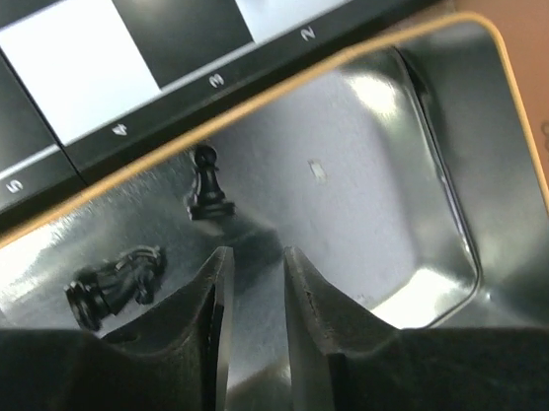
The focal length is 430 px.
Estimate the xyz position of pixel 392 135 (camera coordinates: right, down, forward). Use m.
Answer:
(0.043, -0.026, 0.159)

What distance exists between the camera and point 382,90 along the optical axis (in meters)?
0.155

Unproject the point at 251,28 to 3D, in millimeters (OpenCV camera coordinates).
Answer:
(-7, -52, 126)

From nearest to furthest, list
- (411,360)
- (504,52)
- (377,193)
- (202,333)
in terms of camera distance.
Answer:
(411,360)
(202,333)
(504,52)
(377,193)

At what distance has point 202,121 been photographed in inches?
5.04

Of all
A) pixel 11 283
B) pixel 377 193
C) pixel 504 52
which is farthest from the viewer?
pixel 377 193

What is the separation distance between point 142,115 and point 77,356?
0.332 ft

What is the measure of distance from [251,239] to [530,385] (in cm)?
12.4

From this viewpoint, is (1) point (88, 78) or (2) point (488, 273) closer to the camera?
(1) point (88, 78)

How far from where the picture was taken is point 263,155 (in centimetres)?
14.8

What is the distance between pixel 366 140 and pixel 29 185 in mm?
111

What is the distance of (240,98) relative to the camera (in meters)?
0.130

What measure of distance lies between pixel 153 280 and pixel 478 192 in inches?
4.66

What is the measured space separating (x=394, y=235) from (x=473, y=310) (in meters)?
0.048

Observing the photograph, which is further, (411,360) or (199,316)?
(199,316)

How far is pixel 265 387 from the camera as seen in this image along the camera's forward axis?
0.165m

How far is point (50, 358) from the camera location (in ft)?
0.105

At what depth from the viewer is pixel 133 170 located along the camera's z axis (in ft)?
0.305

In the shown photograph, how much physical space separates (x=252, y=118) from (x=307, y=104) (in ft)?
0.066

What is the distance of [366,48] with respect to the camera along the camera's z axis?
0.335ft

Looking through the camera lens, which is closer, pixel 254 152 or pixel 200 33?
pixel 200 33

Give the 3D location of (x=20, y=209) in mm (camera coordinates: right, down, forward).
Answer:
(-72, 1, 119)

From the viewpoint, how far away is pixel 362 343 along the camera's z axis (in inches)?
2.79
